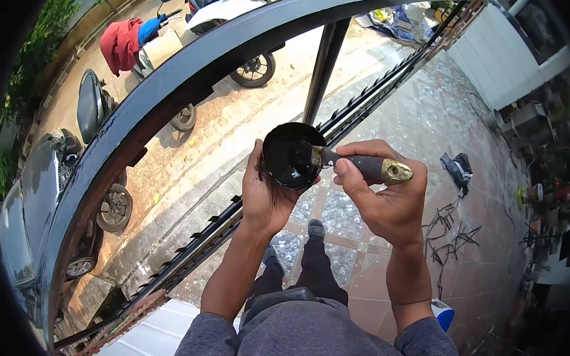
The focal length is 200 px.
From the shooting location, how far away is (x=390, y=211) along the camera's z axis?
0.516ft

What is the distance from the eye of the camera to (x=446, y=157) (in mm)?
1314

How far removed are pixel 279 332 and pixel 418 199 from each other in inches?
11.54

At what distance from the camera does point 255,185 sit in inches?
9.79

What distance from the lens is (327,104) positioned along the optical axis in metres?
1.647

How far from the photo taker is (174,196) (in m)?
1.538

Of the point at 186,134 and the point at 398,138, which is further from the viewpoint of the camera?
the point at 186,134

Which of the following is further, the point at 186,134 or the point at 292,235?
the point at 186,134

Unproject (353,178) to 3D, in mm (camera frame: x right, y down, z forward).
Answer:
(62, 1, 173)

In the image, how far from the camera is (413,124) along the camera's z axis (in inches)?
58.25

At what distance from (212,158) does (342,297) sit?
1.444 m

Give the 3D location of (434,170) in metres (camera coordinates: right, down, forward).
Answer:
(1.248, -0.064, 1.306)

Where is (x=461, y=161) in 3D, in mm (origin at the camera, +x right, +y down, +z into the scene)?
(1550, -142, 1220)

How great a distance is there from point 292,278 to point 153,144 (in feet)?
5.565

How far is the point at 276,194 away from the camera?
0.292m

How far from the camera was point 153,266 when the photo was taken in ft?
4.530

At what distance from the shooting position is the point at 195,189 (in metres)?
1.545

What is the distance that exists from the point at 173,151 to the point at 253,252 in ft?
5.690

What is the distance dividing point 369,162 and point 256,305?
474 millimetres

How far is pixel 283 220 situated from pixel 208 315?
222 millimetres
